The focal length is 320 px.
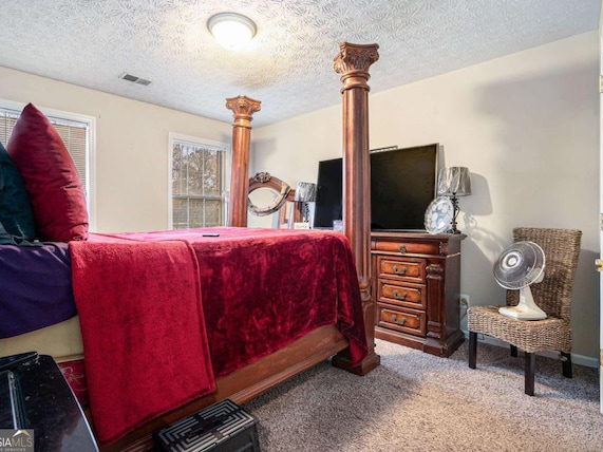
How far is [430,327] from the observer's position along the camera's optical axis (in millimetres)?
2666

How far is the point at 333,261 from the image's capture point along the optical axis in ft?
6.97

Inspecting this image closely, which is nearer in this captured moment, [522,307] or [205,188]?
[522,307]

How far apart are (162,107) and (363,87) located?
3.11m

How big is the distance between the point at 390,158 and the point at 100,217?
334 cm

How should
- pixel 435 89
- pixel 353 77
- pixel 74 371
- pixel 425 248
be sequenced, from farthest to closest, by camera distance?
1. pixel 435 89
2. pixel 425 248
3. pixel 353 77
4. pixel 74 371

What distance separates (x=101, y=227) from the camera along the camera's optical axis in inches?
147

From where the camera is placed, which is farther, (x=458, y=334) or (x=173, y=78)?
(x=173, y=78)

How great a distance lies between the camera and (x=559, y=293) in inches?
89.1

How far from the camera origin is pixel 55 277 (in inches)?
41.2

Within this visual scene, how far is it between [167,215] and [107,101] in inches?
59.2

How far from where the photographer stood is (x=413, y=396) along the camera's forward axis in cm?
194

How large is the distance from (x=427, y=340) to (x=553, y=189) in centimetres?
159

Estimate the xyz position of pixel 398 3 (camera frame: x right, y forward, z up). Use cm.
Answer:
(65, 212, 148)

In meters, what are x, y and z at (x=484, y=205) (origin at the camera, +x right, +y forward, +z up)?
(1.66, 2.90, 0.19)

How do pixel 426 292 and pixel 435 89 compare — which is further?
pixel 435 89

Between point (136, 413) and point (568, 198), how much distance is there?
314 cm

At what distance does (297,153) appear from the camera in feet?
15.0

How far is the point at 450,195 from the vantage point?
2.96 metres

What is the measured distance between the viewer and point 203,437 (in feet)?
3.89

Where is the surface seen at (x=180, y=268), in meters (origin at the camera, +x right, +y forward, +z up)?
(-0.50, 1.33, -0.18)

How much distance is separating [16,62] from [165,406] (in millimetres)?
3512

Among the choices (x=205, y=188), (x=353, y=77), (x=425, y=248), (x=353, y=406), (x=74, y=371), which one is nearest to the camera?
(x=74, y=371)
